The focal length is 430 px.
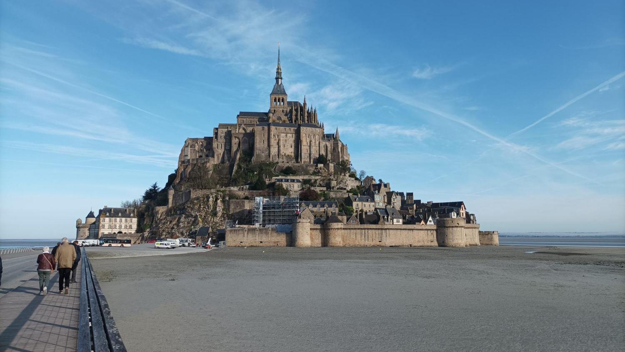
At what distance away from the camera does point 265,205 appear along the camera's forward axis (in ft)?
194

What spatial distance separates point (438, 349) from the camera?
8.84 metres

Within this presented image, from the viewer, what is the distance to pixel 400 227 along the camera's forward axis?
2165 inches

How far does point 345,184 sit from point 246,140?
810 inches

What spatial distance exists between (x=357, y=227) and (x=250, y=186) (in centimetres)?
2202

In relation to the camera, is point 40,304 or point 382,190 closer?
point 40,304

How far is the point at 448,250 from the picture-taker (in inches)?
1885

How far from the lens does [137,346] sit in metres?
8.62

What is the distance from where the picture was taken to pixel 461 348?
8.97m

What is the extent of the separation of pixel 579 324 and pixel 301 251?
33561 mm

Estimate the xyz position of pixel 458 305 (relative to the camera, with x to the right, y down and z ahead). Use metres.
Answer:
(4.66, 4.12, 13.73)

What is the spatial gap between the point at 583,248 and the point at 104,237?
6792cm

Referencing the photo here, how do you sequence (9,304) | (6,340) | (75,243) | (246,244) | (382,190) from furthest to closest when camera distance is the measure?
(382,190) → (246,244) → (75,243) → (9,304) → (6,340)

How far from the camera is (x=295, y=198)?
59.8 m

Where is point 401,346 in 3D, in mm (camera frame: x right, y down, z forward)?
(1866, 3593, 9055)

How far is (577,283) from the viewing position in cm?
1959

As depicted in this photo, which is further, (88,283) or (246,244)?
(246,244)

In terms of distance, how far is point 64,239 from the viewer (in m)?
11.1

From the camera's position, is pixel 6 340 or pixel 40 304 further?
pixel 40 304

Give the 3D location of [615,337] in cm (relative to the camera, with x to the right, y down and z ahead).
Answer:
(711, 378, 1009)

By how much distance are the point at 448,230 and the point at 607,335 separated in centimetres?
4703

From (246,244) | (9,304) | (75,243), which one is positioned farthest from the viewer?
(246,244)

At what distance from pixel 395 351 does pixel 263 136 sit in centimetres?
6891
